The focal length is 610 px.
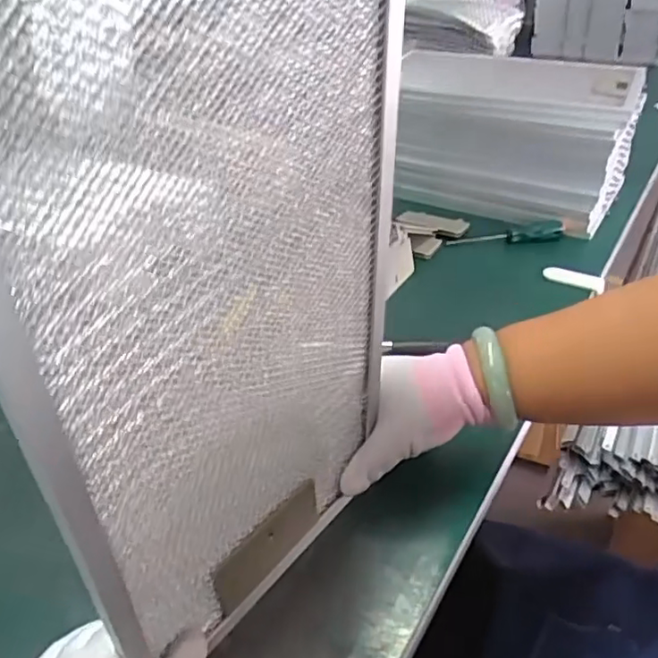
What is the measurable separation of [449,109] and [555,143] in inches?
5.10

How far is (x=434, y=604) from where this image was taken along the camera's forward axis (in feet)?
1.210

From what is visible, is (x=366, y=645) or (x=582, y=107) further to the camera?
(x=582, y=107)

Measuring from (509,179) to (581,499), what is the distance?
37.6 cm

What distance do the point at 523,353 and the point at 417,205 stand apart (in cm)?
46.0

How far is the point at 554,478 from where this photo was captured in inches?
25.73

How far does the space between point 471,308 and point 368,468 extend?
0.360 metres

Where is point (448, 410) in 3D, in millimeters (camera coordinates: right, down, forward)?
(80, 55, 405)

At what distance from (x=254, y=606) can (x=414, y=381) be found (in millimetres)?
174

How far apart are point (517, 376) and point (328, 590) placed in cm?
18.1

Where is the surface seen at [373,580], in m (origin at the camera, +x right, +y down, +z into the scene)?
(0.028, 0.157, 0.378)

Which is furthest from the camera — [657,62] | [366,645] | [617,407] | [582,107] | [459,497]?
[657,62]

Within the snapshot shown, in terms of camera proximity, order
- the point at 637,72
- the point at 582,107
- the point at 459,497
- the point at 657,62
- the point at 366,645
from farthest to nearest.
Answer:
the point at 657,62, the point at 637,72, the point at 582,107, the point at 459,497, the point at 366,645

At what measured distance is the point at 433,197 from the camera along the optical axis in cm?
79.6

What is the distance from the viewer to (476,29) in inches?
54.07

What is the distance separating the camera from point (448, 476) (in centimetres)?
45.2

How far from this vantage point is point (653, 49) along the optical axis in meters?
1.327

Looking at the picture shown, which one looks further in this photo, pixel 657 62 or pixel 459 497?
pixel 657 62

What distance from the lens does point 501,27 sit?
135.2 centimetres

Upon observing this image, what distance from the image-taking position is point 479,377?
15.95 inches

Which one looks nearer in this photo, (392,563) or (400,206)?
(392,563)

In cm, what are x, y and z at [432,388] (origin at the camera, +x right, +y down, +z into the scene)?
(7.0, 4.0, 41.0)

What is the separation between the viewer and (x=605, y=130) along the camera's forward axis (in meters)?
0.657
